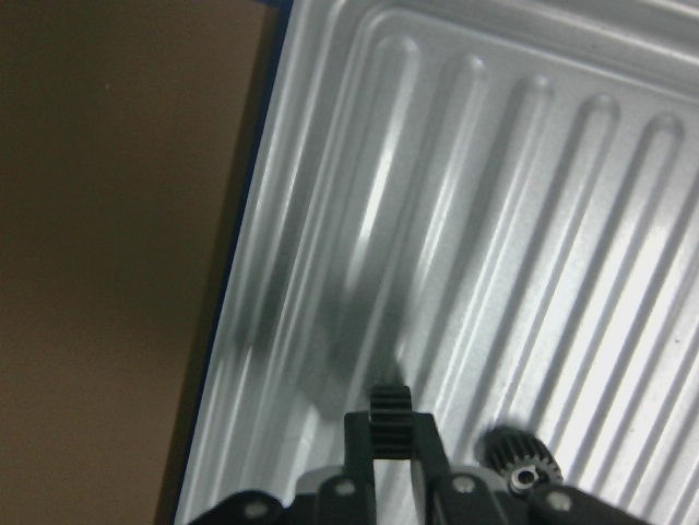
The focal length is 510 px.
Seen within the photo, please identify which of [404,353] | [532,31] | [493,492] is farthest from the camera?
[404,353]

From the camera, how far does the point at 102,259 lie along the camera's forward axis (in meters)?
0.157

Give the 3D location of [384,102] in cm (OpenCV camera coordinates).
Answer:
(1.0, -4.6, 14.6)

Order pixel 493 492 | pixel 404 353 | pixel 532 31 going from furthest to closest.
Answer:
pixel 404 353
pixel 532 31
pixel 493 492

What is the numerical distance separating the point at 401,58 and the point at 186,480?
15.1cm

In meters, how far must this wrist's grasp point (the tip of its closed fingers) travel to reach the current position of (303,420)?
0.029

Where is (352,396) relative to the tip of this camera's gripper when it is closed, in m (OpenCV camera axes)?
(-0.012, -0.014, 0.005)

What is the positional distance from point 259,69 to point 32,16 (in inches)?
2.56

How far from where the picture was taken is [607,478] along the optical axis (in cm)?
17.1

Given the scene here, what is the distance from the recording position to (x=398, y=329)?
0.160 meters

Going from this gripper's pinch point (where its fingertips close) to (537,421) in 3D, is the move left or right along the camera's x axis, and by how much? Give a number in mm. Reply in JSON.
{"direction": "right", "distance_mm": 49}

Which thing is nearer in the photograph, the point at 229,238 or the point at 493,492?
the point at 493,492

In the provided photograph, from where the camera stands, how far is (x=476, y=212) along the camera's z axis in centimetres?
15.2

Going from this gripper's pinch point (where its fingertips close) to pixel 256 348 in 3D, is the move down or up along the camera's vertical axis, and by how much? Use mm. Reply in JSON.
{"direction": "up", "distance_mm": 30}

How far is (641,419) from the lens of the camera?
0.166m

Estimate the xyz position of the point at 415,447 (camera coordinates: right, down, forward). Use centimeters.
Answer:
(1.7, 4.9, 13.6)

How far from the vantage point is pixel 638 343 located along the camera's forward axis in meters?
0.161

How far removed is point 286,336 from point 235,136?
0.206 feet

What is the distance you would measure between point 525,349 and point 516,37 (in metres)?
0.093

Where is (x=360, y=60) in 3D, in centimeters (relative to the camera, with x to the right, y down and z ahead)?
(0.3, -5.7, 14.3)

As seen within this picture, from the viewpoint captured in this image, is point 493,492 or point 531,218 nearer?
point 493,492

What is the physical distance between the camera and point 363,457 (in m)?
0.130

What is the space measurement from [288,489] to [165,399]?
0.051m

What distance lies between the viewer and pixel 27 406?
168 mm

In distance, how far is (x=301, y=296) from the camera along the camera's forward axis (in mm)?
158

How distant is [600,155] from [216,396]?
0.139 metres

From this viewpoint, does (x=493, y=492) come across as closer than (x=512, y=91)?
Yes
